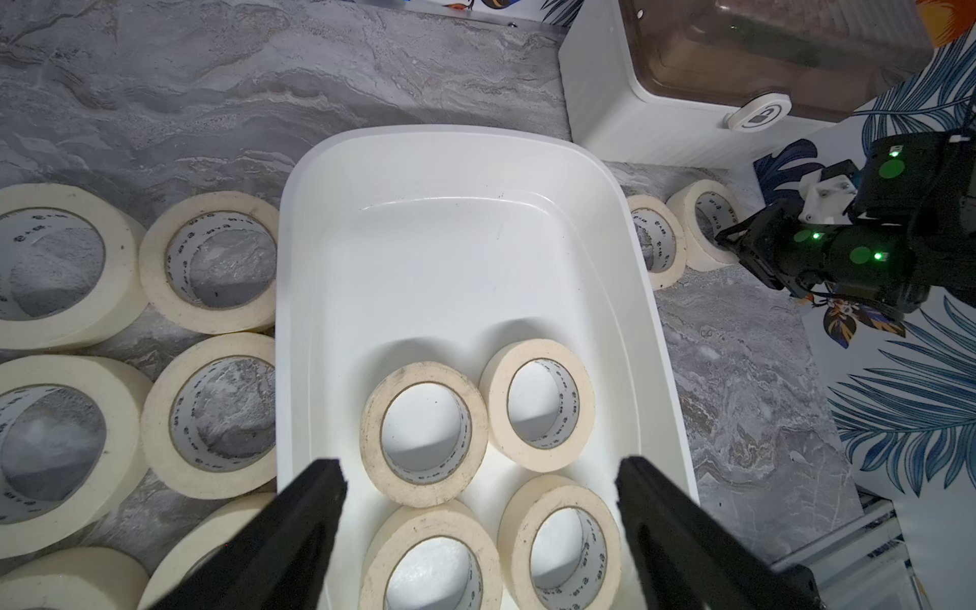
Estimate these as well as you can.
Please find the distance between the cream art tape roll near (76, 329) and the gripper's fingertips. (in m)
0.329 meters.
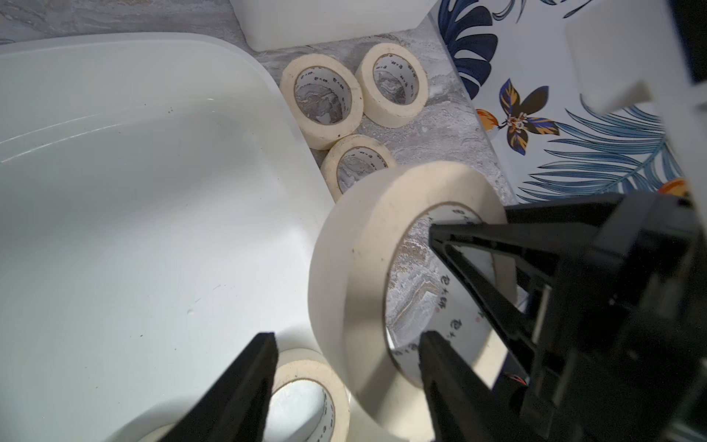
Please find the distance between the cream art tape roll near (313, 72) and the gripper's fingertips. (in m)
0.335 meters.
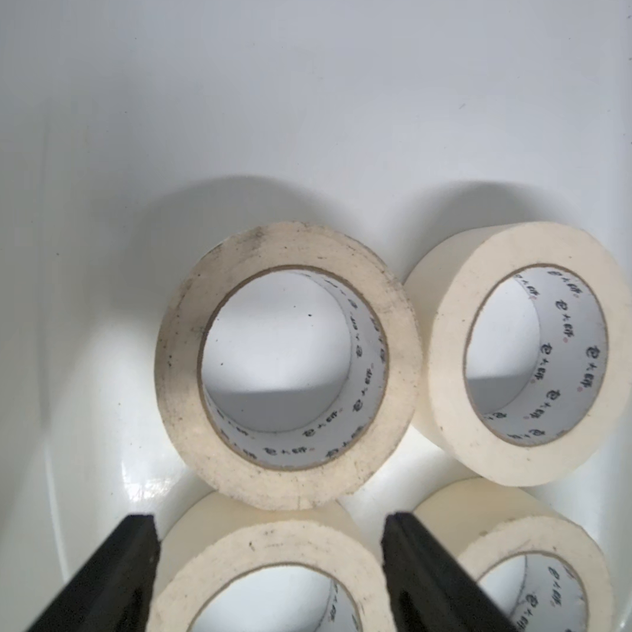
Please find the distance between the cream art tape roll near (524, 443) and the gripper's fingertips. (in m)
0.151 meters.
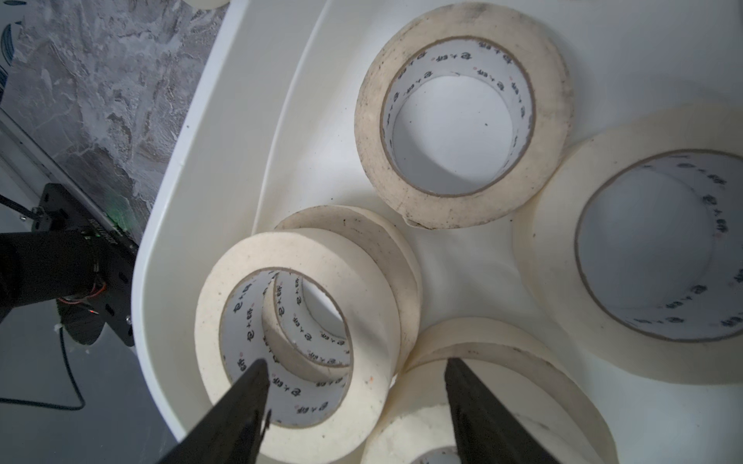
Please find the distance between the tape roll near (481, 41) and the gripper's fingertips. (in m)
0.167 meters.
